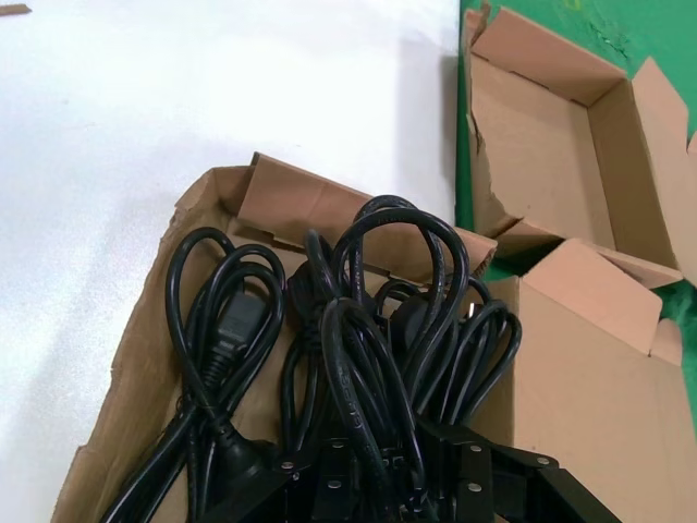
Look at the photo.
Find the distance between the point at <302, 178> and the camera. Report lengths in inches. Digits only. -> 9.9
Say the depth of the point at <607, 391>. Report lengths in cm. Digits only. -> 33.2
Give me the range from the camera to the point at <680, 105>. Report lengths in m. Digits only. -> 0.529
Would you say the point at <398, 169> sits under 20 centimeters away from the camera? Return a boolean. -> False
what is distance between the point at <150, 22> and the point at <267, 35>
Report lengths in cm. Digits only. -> 9.3
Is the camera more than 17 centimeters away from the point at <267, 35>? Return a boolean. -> True
